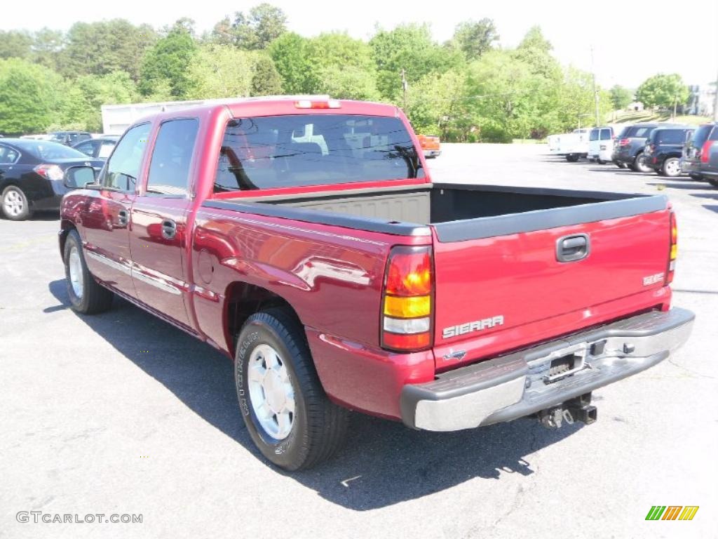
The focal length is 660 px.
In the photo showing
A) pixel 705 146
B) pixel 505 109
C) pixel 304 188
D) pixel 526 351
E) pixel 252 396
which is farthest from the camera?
pixel 505 109

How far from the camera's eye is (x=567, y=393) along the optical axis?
9.93 feet

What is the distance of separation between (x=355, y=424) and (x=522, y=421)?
1.04 meters

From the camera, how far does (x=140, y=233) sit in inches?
186

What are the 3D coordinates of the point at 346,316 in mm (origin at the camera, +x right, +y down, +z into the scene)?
(-54, 205, 2891)

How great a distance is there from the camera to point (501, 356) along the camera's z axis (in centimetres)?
299

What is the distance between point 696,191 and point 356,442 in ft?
51.9

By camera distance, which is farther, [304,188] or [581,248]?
[304,188]

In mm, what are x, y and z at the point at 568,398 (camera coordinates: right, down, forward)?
(962, 591, 3027)

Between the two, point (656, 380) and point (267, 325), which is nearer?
point (267, 325)

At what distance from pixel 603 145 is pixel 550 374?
27.9 metres

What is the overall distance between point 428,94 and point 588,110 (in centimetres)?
1824

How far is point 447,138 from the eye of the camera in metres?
77.4

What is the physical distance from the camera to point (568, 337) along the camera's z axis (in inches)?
128

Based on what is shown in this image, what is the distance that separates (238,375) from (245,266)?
0.69m

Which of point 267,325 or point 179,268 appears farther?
point 179,268

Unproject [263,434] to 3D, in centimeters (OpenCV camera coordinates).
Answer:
(-53, 91, 363)

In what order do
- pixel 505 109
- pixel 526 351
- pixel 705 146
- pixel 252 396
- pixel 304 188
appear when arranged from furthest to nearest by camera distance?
1. pixel 505 109
2. pixel 705 146
3. pixel 304 188
4. pixel 252 396
5. pixel 526 351

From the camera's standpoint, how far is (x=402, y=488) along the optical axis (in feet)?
10.9

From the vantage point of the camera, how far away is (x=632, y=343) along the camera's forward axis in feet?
10.9

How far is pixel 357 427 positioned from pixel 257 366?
0.81 metres

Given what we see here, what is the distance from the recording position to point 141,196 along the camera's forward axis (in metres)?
4.77

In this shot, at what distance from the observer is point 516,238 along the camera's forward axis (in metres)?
2.89
